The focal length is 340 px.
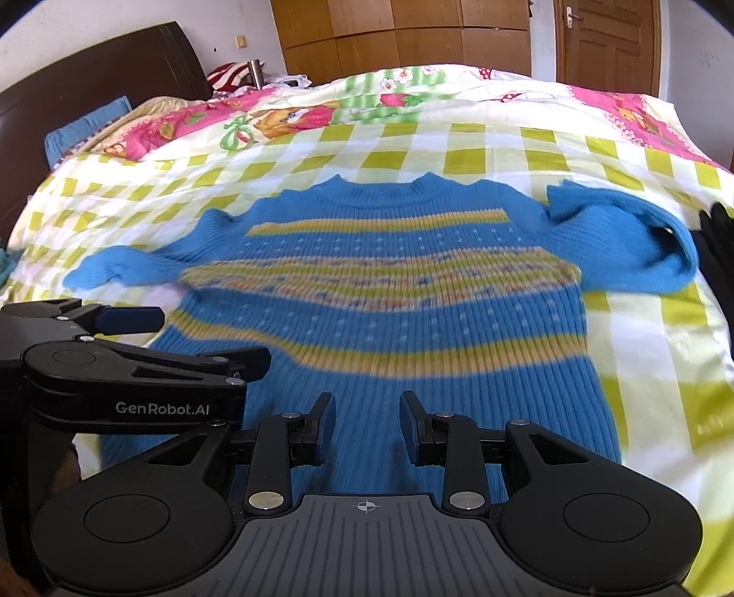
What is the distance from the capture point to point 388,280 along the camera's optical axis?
0.926ft

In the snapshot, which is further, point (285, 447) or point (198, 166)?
point (198, 166)

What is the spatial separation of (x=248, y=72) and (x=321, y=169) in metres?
1.448

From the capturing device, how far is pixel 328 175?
0.440 meters

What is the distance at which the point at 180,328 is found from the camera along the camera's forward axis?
0.273m

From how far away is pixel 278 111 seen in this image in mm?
661

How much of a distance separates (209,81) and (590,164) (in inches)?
67.58

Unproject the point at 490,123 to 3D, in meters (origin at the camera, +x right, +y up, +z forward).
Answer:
(0.197, 0.314, 0.465)

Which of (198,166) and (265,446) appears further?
(198,166)

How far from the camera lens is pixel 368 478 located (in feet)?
0.563

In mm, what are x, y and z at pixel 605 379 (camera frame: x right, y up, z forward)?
(157, -41, 185)

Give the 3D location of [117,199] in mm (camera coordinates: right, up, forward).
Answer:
(-579, 274, 599)

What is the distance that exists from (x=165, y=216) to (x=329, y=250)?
13.49 inches

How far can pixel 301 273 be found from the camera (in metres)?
0.304

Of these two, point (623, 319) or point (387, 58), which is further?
point (387, 58)

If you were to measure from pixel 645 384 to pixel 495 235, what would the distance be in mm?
182

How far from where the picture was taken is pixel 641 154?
0.373m

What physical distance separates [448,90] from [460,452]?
3.114 feet

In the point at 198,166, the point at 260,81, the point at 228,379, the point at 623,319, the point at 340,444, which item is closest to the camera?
the point at 228,379

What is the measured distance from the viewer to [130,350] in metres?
0.117

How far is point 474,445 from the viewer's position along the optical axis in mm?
77

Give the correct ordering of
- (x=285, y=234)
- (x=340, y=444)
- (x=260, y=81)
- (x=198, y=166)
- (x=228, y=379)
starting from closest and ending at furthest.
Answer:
(x=228, y=379)
(x=340, y=444)
(x=285, y=234)
(x=198, y=166)
(x=260, y=81)

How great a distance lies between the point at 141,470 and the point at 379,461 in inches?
5.57
